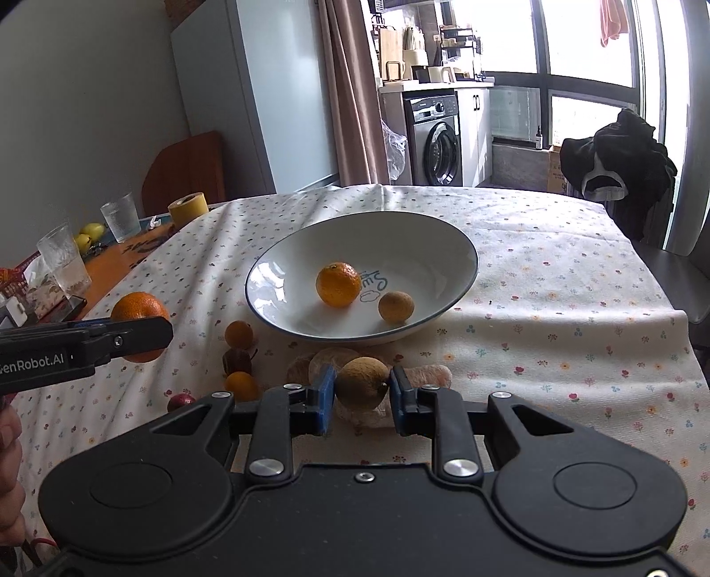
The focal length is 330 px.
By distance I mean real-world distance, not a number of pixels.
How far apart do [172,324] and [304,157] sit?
3.182 feet

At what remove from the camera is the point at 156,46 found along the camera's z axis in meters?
0.894

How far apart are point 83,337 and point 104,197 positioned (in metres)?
1.345

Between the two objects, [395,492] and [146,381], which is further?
[146,381]

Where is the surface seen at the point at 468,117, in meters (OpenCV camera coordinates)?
(0.722, -1.217, 1.986)

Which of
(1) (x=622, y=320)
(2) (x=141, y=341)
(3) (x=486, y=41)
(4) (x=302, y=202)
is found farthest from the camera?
(3) (x=486, y=41)

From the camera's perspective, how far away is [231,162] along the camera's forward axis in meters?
1.101

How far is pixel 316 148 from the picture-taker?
45.46 inches

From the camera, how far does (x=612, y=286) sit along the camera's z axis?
10.23 inches

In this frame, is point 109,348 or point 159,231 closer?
point 109,348

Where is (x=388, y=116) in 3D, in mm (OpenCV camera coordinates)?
(121, -879, 1488)

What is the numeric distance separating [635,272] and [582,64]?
2553 millimetres

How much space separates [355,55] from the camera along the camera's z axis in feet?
3.477

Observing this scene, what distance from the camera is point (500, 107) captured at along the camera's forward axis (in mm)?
2310

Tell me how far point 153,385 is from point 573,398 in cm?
32.6

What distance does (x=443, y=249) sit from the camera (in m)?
0.306

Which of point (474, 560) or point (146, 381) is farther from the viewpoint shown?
point (146, 381)

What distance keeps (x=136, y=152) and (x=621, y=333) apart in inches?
60.83

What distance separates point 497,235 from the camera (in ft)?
1.204

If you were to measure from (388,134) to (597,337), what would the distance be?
1.411 m

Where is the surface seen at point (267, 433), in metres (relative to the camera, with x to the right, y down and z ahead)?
(-0.022, 0.032, 0.069)

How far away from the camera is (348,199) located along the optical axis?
0.518 metres

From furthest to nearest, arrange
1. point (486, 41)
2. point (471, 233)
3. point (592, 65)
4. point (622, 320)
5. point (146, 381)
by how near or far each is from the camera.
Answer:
1. point (486, 41)
2. point (592, 65)
3. point (471, 233)
4. point (146, 381)
5. point (622, 320)
